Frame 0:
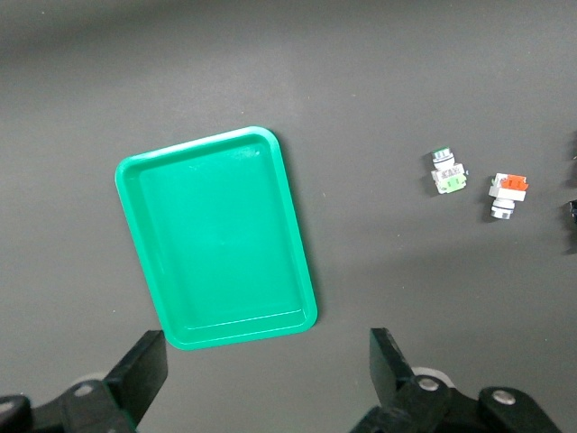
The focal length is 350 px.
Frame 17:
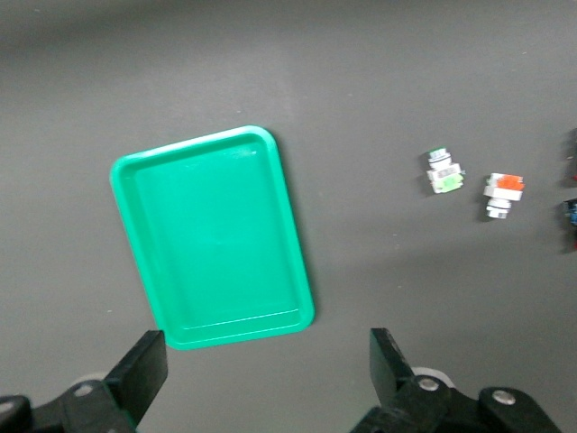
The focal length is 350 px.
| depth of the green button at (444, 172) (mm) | 494 |
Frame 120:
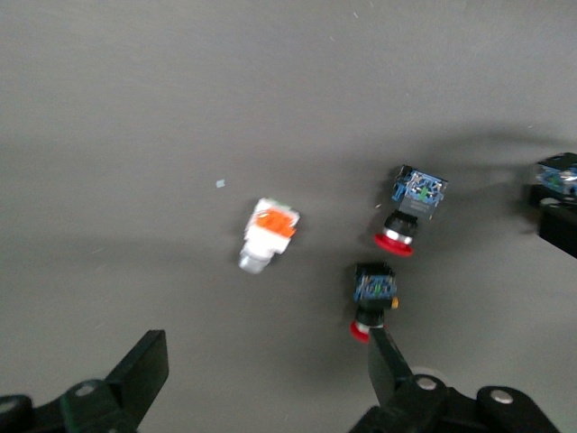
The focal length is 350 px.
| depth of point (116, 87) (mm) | 282 |
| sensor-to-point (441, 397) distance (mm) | 99 |
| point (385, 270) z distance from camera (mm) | 344 |
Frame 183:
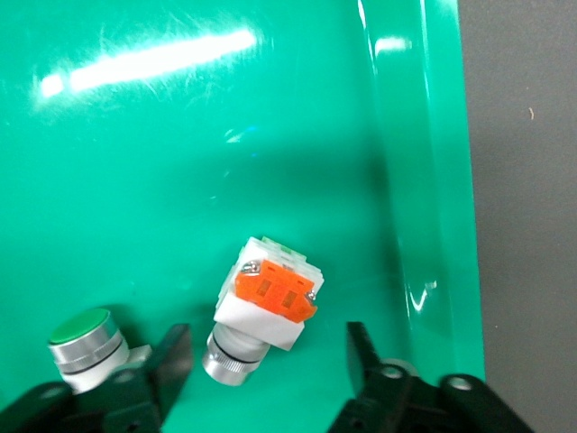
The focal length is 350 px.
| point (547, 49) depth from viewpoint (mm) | 153 |
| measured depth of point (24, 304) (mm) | 167 |
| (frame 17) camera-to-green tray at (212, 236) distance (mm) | 570 |
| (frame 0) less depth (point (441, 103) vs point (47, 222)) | point (441, 103) |
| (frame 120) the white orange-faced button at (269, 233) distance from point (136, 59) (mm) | 176 |
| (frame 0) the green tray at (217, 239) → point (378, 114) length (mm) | 317 |
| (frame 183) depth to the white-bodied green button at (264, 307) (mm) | 145 |
